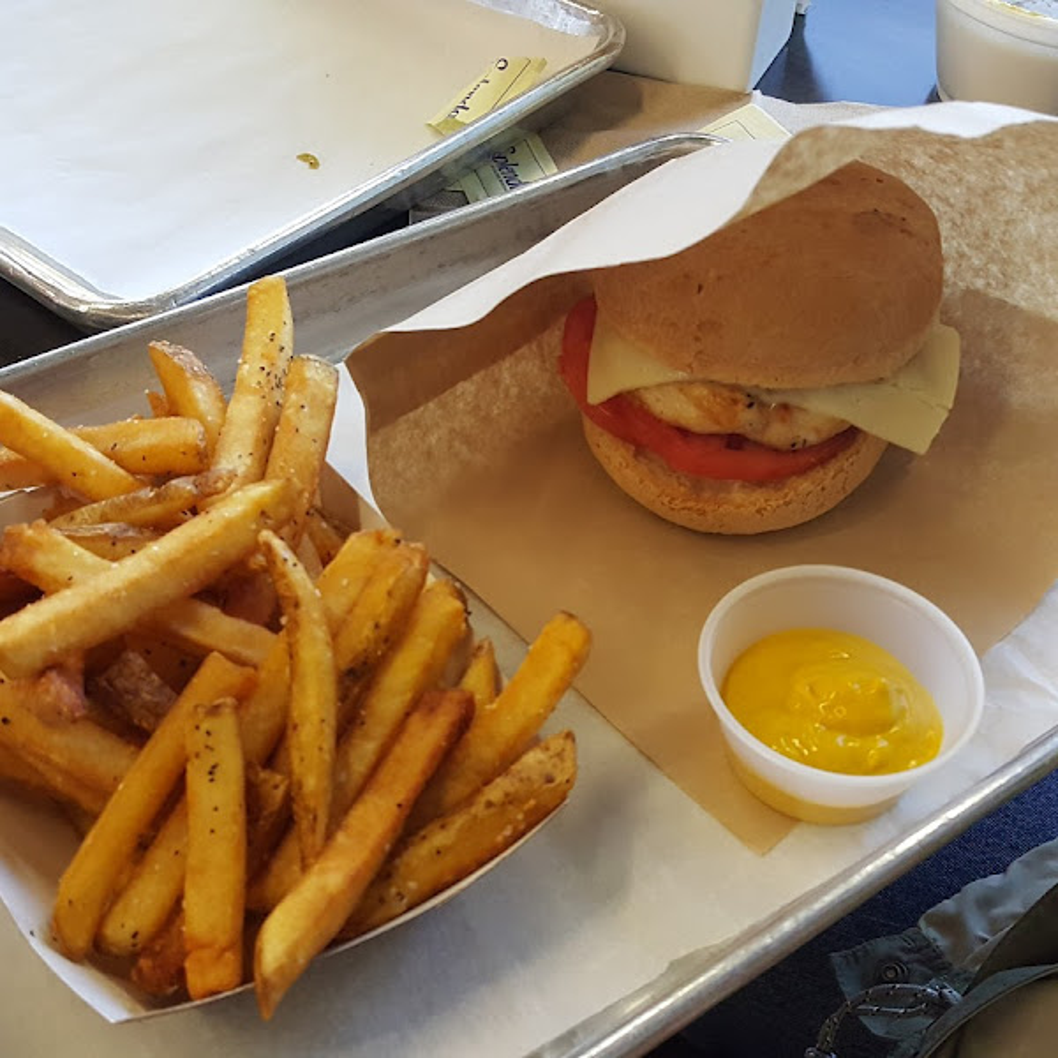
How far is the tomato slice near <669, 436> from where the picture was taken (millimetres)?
Estimated at 492 millimetres.
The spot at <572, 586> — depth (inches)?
Its depth is about 20.1 inches.
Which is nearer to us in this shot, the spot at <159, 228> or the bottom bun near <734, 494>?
The nearer one is the bottom bun near <734, 494>.
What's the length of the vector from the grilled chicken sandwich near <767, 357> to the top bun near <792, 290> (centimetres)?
Around 2.0 centimetres.
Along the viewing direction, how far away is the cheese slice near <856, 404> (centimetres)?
The depth is 48.3 centimetres.
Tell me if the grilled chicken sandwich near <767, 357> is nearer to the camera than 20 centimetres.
No
